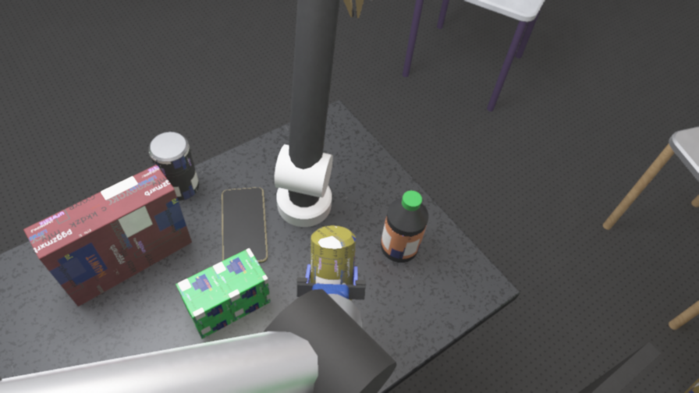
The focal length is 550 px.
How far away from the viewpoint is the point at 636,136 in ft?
7.149

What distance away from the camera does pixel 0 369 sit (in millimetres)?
815

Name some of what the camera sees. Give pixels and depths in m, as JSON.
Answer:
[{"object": "box", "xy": [225, 292], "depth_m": 0.815}, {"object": "bottle", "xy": [404, 228], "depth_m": 0.878}, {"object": "phone", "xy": [244, 223], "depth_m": 0.980}]

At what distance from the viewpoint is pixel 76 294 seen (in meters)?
0.854

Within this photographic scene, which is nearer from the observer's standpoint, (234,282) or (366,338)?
(366,338)

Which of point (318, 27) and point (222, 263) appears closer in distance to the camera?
point (318, 27)

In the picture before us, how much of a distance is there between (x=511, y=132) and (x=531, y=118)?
130 millimetres

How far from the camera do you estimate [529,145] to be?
2.116 m

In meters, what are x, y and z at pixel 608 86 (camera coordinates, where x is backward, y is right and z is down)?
(-2.345, 1.114, -0.474)

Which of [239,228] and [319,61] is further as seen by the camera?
[239,228]

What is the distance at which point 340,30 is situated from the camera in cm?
244.9

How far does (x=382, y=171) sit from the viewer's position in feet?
3.541

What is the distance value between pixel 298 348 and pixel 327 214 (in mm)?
478

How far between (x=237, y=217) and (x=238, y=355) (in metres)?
0.504

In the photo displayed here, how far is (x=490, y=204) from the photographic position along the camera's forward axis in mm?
1938

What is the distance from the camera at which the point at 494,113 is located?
2206mm

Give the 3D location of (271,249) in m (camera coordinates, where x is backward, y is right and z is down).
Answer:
(-0.963, -0.137, 0.093)

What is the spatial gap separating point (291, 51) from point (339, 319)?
1940 mm
